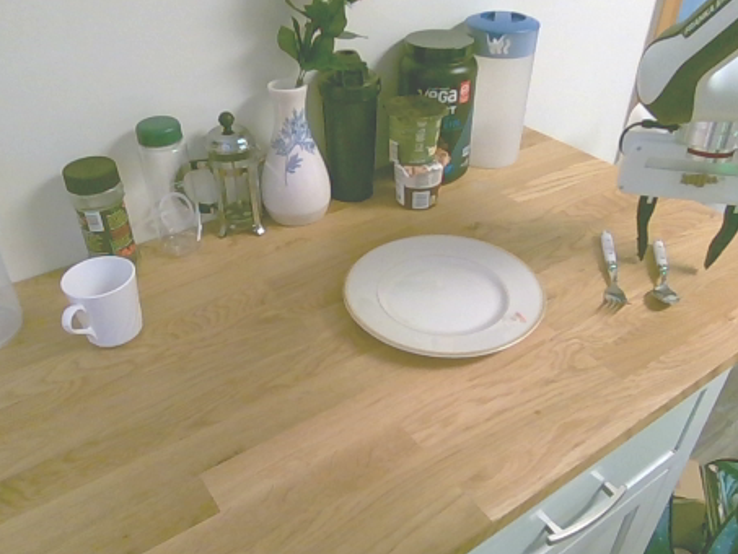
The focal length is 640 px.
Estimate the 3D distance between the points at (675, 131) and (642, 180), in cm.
7.0
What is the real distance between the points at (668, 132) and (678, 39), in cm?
20.4
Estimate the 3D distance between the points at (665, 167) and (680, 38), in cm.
22.6
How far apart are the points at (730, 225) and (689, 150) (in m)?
0.122
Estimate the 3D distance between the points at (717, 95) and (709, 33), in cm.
8.6
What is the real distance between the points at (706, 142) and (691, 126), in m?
0.026
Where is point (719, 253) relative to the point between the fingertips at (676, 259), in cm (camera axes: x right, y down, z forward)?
3.9, -0.7, -3.4
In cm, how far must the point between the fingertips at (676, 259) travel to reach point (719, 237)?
6.2
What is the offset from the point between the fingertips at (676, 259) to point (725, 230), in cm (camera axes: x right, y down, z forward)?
3.8, -3.6, -5.2
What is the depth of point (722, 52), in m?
0.577
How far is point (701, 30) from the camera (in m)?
0.593
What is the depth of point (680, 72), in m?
0.627
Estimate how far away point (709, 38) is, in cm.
58.2
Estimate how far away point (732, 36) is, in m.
0.555
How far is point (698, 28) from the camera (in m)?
0.597
